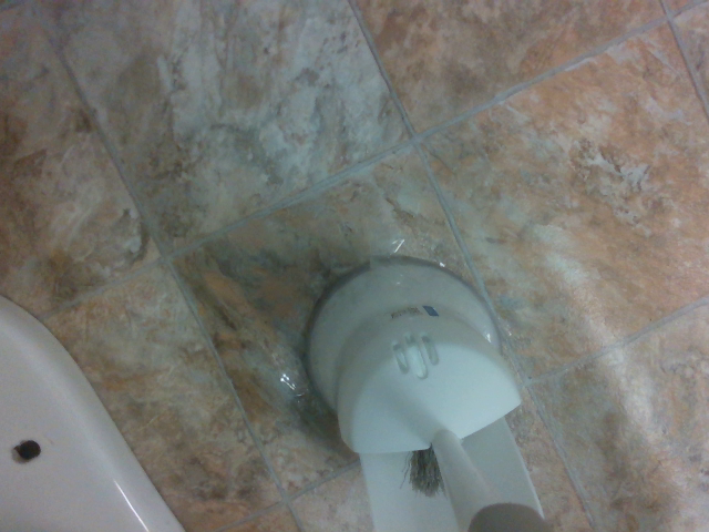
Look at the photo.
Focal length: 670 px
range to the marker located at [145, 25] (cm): not found
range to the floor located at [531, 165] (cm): 47.7
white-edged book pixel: can't see any white-edged book
